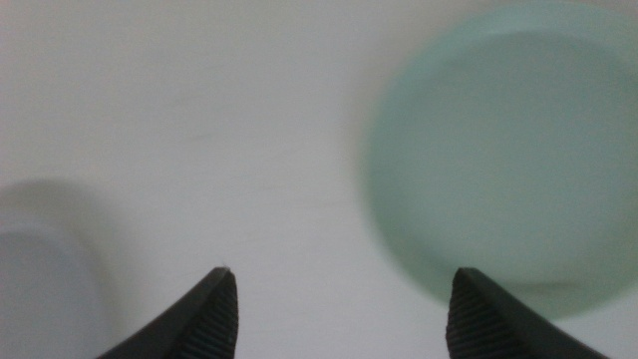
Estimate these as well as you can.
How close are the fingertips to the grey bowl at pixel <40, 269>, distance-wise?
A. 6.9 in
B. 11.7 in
B
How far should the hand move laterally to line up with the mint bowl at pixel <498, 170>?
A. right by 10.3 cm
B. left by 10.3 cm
A
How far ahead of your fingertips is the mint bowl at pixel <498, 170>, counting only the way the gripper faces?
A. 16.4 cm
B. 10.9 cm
A
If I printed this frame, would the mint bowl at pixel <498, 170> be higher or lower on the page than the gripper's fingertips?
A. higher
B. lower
A
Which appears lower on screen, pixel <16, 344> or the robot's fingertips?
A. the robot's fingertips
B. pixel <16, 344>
B
